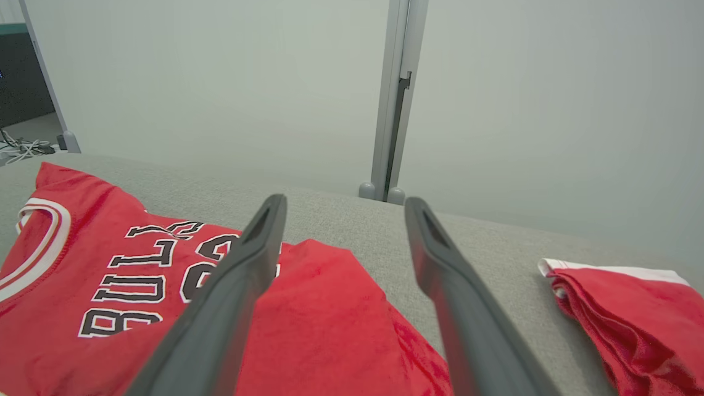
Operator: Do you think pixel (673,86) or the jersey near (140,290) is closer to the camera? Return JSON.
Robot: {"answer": "jersey near (140,290)"}
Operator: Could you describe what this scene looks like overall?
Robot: A red jersey with black-and-white lettering is spread out on a grey speckled surface, with another folded red cloth to the right. Two dark gripper fingers reach in from the bottom, and pale panels stand behind everything. Some cables and a dark object are visible at the far left.
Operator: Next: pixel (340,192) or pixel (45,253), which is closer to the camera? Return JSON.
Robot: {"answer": "pixel (45,253)"}
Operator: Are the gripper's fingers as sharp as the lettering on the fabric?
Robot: No, the fingers look blurry while the lettering is fairly crisp.
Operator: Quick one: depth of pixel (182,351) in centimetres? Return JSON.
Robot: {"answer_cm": 6}
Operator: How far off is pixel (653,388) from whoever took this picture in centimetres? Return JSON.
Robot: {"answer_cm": 17}
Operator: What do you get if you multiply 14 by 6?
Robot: Multiplying 14 by 6 gives 84.
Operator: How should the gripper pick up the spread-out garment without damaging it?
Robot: Pinch a fabric edge gently
